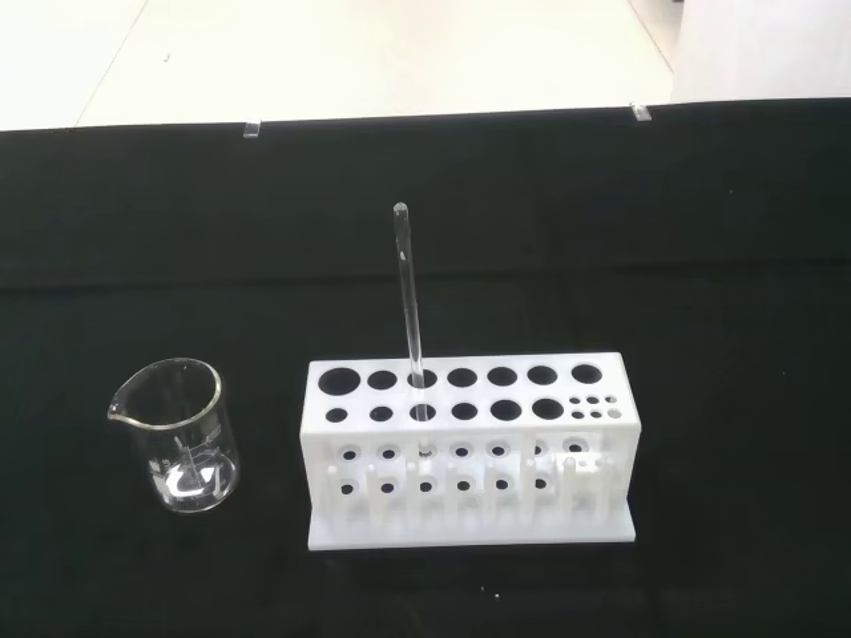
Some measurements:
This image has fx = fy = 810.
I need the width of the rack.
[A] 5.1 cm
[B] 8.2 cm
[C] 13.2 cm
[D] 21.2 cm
C

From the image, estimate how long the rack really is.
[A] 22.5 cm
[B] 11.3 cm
A

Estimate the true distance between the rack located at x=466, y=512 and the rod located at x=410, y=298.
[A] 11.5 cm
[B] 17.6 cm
B

